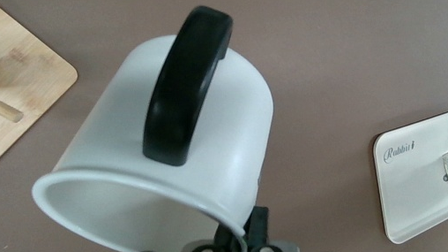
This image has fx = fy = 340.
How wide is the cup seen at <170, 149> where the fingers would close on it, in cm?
8.2 cm
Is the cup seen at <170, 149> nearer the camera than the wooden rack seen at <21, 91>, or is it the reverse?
The cup
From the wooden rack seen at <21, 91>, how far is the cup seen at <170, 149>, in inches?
15.1 in
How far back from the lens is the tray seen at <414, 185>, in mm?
693 mm
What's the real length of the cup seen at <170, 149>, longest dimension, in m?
0.119 m
